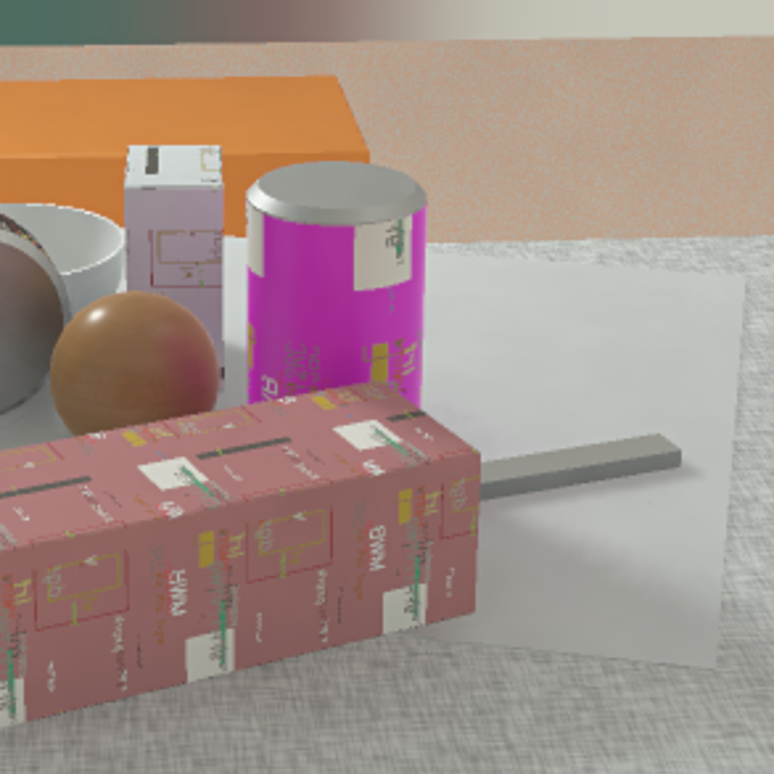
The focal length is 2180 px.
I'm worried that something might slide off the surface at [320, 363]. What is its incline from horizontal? ~90°
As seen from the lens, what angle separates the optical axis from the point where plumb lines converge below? ~67°
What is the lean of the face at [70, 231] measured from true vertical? ~7°
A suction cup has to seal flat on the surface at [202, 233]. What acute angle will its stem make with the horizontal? ~0°
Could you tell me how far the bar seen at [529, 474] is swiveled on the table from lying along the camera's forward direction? ~66°
